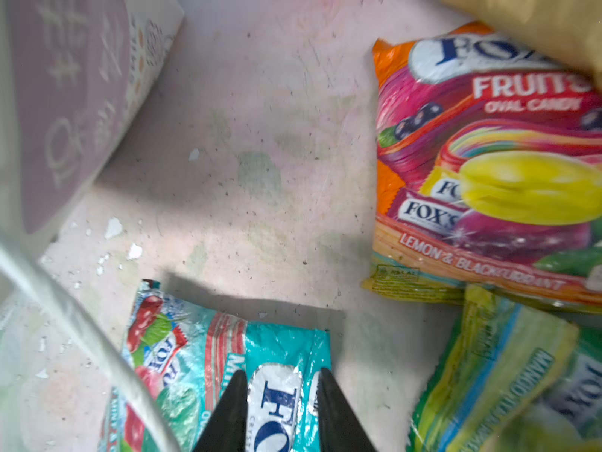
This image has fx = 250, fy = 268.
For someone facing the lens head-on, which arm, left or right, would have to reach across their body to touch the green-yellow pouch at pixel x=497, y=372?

Right.

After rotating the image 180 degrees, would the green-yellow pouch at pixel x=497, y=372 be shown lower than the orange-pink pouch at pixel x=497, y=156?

No.

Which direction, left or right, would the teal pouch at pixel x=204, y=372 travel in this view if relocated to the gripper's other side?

Right.

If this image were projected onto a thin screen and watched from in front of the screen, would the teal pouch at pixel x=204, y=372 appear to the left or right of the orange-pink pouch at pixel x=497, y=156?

Left.

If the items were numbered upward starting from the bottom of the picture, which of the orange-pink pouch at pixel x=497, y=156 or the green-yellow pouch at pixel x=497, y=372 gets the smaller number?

The green-yellow pouch.

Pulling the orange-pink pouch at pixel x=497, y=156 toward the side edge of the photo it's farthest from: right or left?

Left.

